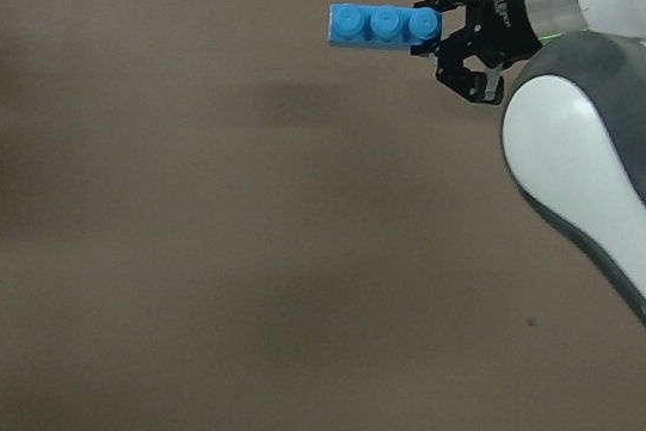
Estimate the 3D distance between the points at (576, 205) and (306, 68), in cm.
50.9
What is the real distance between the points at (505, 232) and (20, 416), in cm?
52.0
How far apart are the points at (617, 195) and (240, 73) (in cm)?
56.0
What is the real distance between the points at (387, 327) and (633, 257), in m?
0.491
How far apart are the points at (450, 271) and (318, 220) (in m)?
0.147
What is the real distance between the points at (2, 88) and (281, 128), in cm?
29.3
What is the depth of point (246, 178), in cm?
85.1
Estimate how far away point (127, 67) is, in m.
0.872
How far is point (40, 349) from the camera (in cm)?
82.7
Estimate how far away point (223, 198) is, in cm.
84.6
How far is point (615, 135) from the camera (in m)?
0.379
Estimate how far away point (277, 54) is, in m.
0.866
